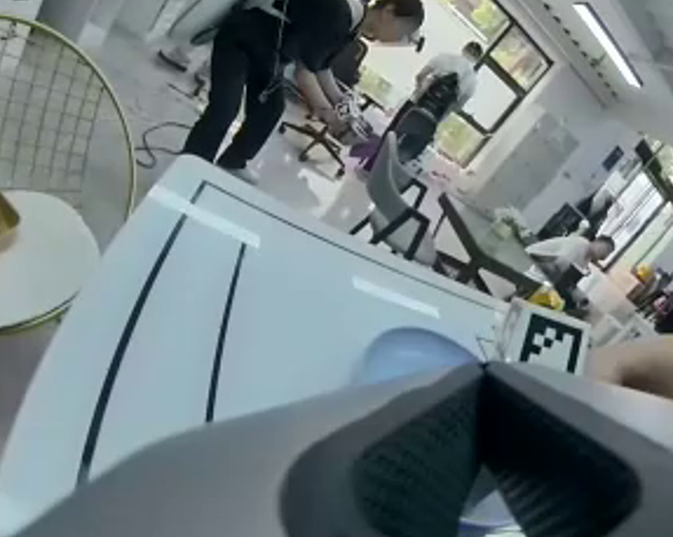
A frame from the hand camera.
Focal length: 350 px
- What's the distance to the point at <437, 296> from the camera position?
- approx. 63.6 cm
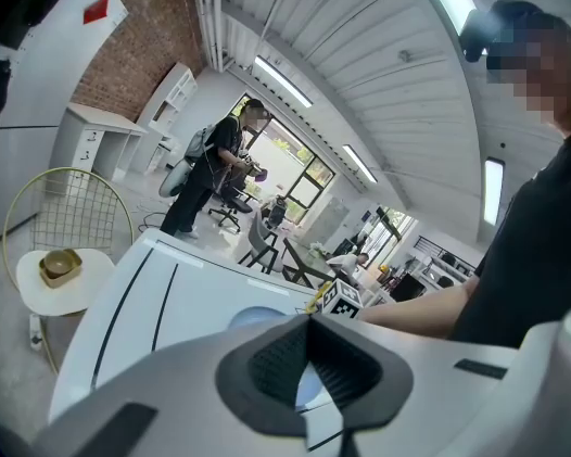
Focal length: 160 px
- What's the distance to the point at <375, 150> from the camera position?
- approx. 266.7 cm
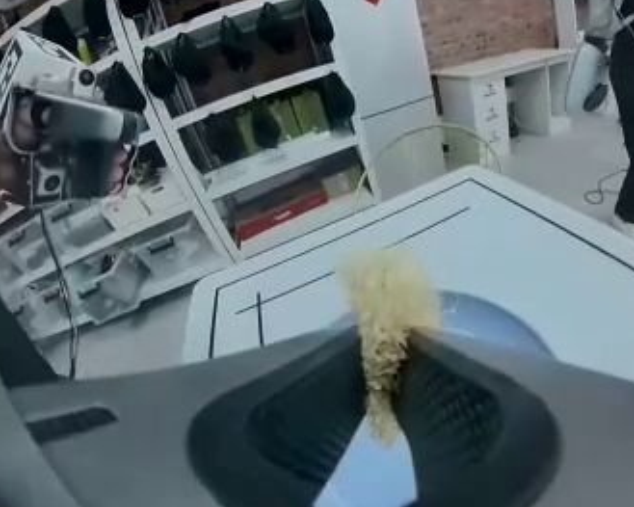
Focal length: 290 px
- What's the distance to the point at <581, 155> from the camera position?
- approx. 150.5 cm
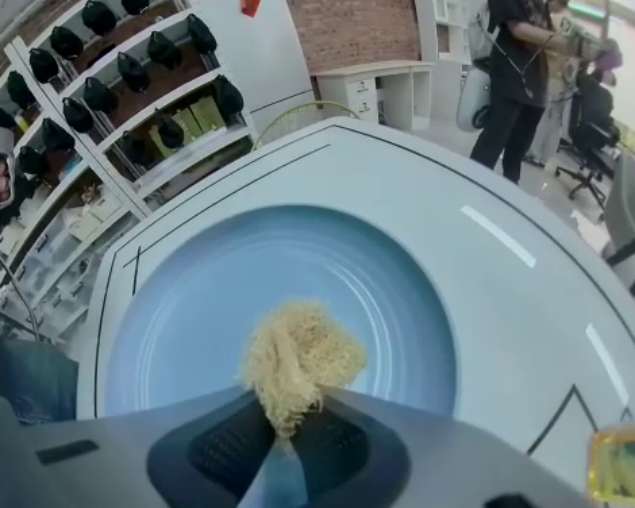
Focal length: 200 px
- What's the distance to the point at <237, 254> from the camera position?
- approx. 18.9 cm
